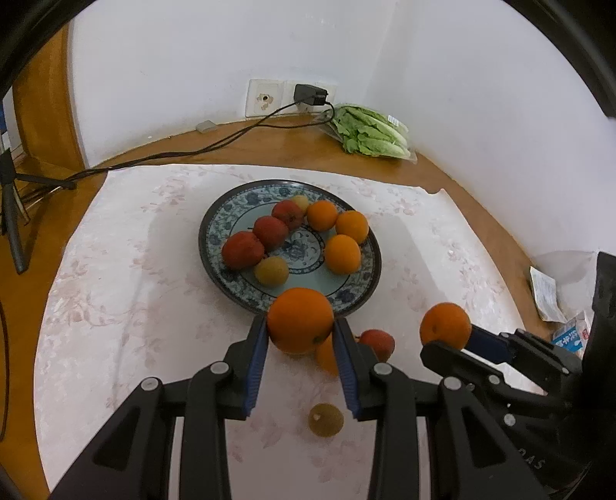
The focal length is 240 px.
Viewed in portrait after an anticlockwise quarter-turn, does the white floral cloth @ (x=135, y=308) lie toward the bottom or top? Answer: bottom
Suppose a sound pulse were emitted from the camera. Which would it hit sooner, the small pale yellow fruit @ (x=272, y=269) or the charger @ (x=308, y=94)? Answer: the small pale yellow fruit
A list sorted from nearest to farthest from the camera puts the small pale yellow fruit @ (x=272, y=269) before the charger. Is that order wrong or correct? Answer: correct
